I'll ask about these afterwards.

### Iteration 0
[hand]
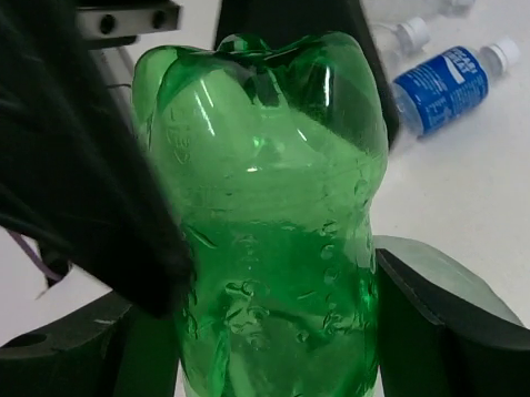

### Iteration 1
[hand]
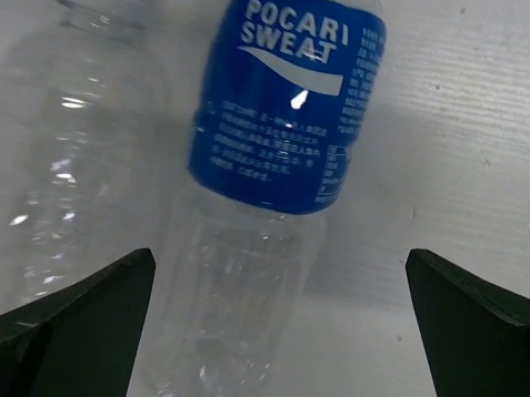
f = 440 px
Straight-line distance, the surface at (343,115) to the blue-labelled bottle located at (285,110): 2.0 cm.
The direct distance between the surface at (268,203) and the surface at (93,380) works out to 7.2 cm.
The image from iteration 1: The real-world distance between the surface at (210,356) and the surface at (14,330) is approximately 17.1 cm.
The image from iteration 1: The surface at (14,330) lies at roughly 8.5 cm from the camera.
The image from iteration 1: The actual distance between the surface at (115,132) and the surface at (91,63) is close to 3.4 cm.
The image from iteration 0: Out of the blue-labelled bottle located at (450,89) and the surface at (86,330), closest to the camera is the surface at (86,330).
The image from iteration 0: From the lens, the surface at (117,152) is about 6.9 cm away.
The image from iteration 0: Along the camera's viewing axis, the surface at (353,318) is 10.2 cm out.
